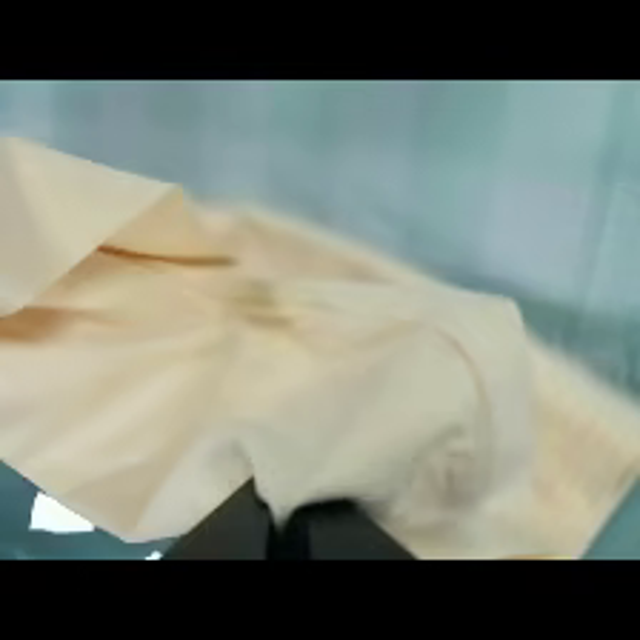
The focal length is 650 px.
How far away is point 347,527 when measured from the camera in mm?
147

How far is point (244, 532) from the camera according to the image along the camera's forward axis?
14.4cm

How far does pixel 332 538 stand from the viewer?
5.58 inches
